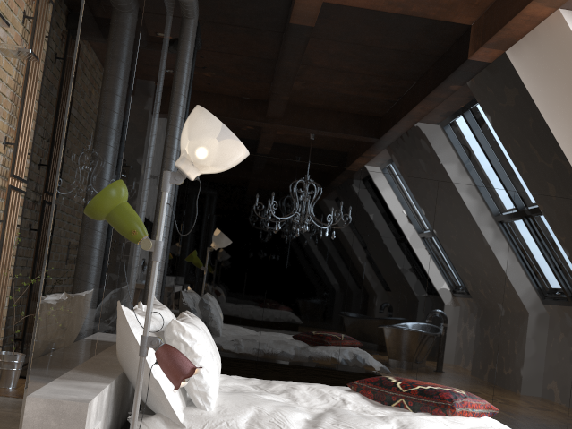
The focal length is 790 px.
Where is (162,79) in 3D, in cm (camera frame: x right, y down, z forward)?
(-86, -94, 554)

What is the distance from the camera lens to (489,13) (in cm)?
630

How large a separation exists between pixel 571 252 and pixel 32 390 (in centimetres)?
514

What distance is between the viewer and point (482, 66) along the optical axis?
6.75 m

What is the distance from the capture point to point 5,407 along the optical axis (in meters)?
5.01

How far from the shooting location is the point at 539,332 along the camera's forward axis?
260 inches

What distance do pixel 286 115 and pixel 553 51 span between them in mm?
2156

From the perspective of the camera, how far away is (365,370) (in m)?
6.47

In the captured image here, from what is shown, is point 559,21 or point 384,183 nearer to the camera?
point 559,21

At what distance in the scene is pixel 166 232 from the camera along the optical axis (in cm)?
622

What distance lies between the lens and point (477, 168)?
263 inches

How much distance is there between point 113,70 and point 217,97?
304 centimetres

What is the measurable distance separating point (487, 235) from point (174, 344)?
3.95 meters

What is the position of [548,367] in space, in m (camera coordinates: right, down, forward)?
(2.20, 1.28, 6.59)

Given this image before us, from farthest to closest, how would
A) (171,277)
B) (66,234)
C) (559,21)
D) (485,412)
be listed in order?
(171,277)
(559,21)
(485,412)
(66,234)

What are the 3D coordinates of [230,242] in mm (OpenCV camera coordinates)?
(-451, 227, 6472)

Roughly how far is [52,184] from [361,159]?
2.52 meters

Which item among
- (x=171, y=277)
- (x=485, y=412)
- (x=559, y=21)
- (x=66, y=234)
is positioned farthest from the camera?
(x=171, y=277)

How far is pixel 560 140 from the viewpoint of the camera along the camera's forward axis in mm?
6682

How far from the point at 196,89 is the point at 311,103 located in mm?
951

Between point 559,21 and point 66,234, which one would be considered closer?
point 66,234

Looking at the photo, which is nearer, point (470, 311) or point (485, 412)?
point (485, 412)

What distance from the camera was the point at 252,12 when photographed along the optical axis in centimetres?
664
